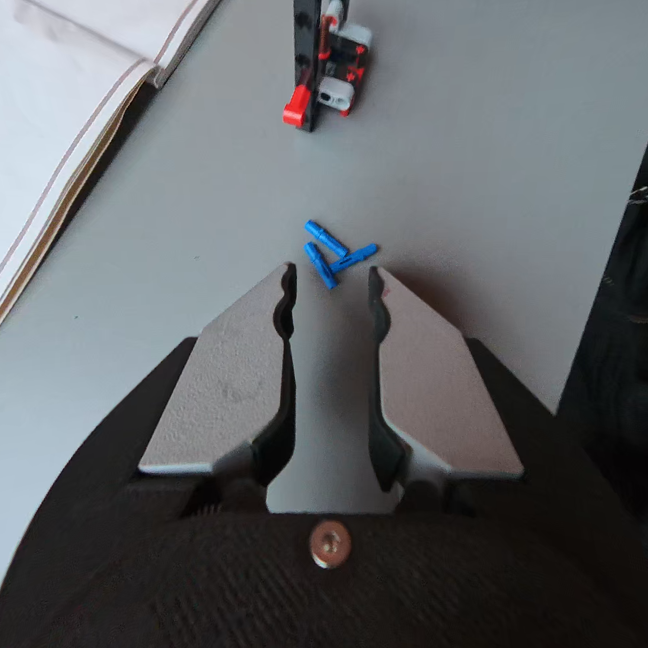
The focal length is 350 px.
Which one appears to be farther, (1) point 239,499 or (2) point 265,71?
(2) point 265,71

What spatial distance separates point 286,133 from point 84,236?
107mm

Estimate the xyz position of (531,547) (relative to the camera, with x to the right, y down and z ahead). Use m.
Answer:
(0.031, 0.032, 0.053)

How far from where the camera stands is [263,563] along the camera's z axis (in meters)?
0.051

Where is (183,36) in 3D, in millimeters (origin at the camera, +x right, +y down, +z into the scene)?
(-70, -145, 167)

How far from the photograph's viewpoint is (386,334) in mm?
95

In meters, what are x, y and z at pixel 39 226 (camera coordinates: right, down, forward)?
(-0.121, -0.043, 0.150)

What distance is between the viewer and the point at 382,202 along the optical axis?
17.0cm

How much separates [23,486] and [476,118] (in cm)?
27.0

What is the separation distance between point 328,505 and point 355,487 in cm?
1.3

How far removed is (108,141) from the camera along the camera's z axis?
0.515 ft

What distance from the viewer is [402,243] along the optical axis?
0.554 ft

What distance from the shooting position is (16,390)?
150 mm

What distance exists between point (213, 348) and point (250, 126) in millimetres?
132

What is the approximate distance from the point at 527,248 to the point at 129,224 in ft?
0.639

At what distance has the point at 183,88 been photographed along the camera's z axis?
170 mm

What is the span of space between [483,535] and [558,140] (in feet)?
0.700

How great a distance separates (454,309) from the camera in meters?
0.167

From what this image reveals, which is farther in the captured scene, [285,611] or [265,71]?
[265,71]

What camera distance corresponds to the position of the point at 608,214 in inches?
7.02
